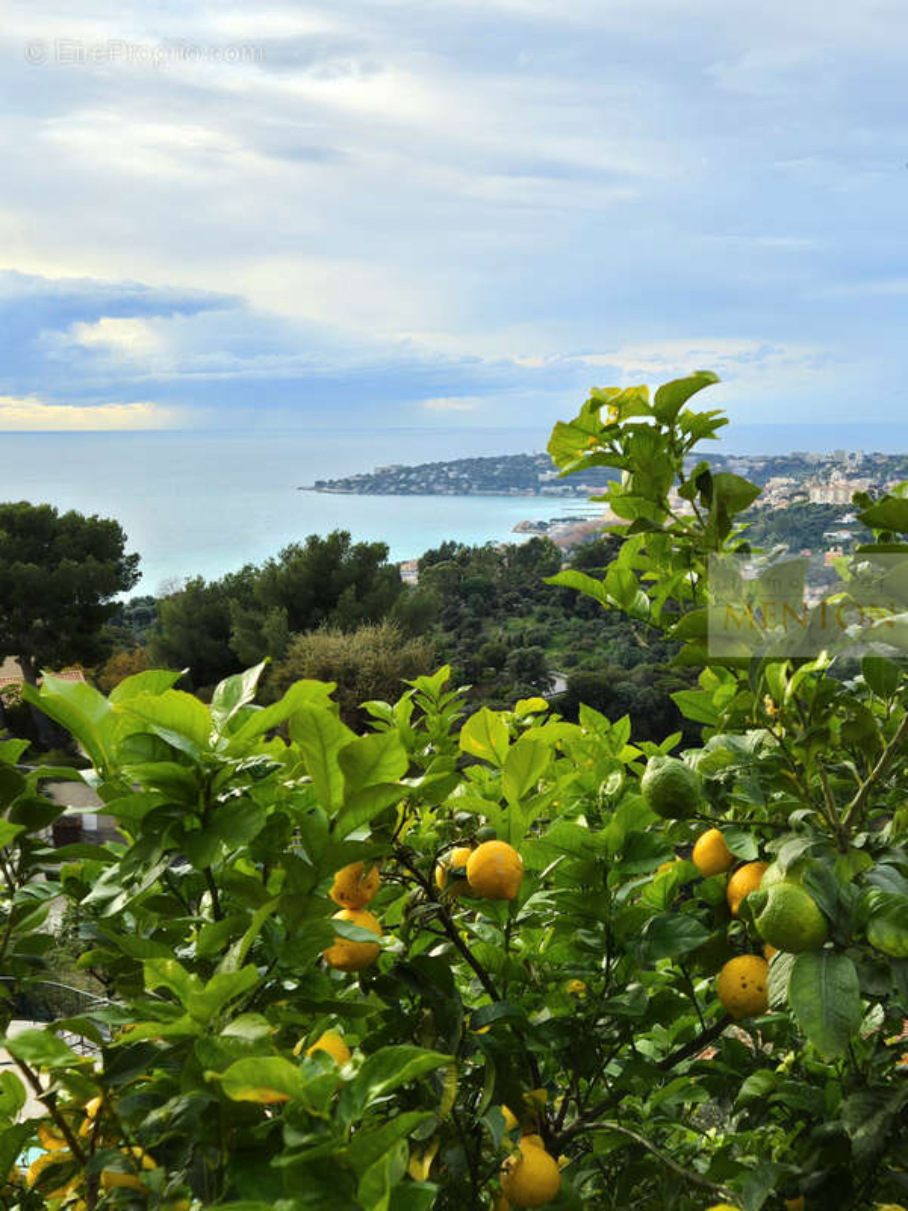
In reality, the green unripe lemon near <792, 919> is sixty millimetres wide.
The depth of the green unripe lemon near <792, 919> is one thousand one hundred twenty-two millimetres.
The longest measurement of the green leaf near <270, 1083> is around one hundred millimetres.
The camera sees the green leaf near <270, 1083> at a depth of nine hundred twenty-three millimetres.
